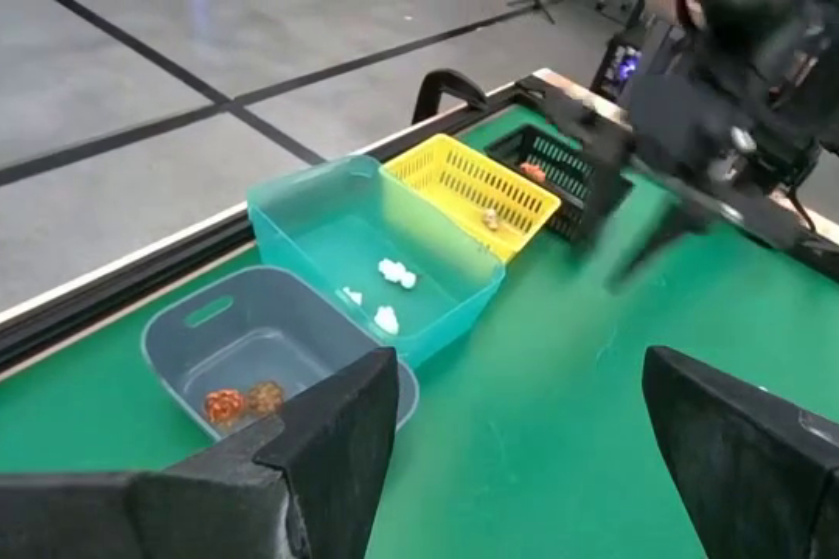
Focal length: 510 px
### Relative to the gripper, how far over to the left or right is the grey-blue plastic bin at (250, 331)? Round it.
Left: 18 cm.

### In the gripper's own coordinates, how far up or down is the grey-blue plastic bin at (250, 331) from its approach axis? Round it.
Down: 10 cm.

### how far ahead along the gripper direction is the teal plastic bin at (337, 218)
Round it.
39 cm.

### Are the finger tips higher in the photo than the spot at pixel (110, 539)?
Yes.

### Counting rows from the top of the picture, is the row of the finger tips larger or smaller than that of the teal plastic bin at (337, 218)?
Larger.

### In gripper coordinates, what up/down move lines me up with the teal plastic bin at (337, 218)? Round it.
Down: 5 cm.

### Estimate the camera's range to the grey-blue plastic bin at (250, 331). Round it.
37 cm.

